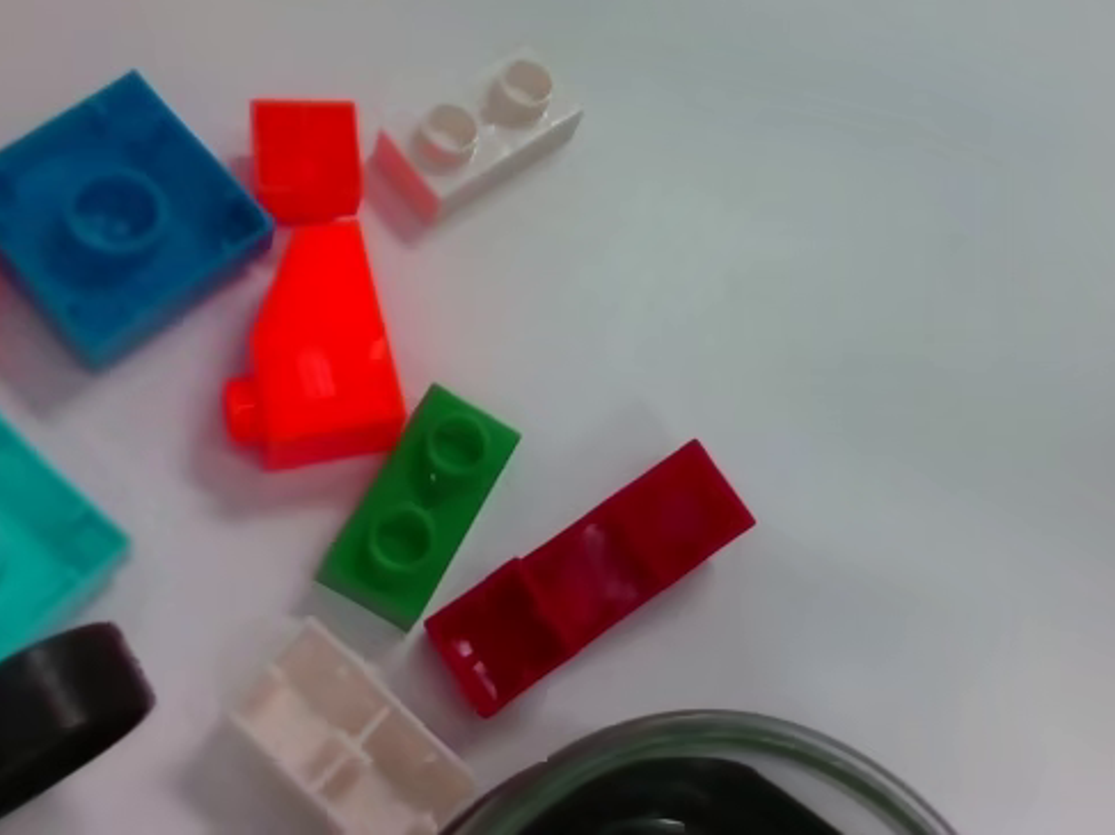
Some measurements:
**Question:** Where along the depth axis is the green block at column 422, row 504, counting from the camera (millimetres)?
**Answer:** I'd estimate 195 mm.

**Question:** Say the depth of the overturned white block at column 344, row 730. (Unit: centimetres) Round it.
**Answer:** I'd say 18 cm.

